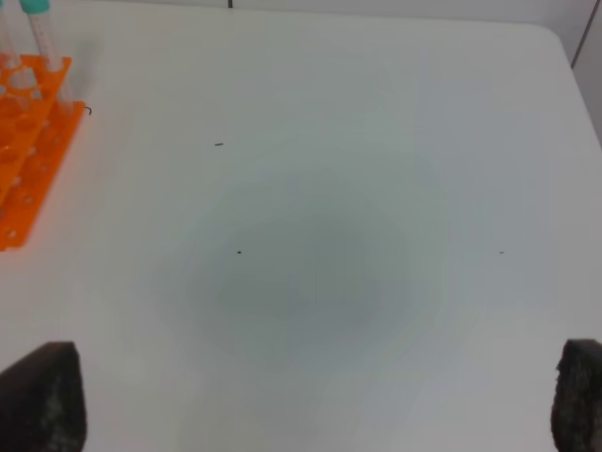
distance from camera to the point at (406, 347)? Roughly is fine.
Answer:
It's 42 cm away.
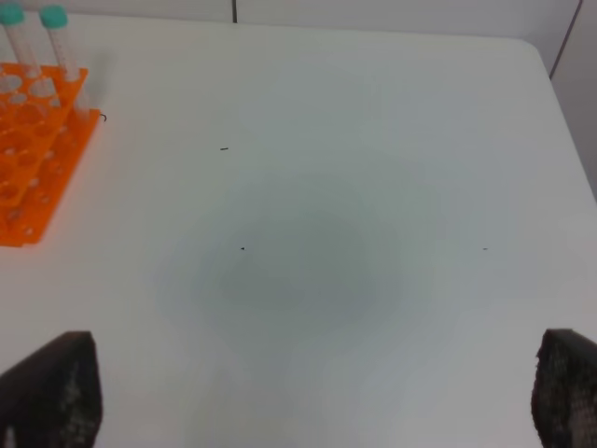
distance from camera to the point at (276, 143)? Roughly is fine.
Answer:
It's 56 cm away.
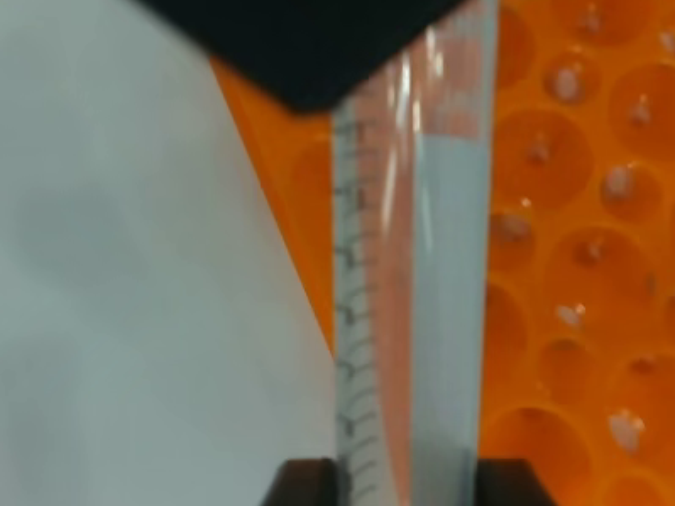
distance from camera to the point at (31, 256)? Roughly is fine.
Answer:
It's 31 cm away.
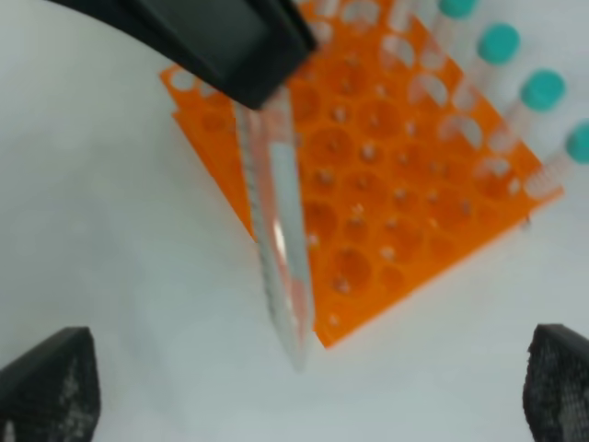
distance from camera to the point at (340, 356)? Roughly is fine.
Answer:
It's 36 cm away.
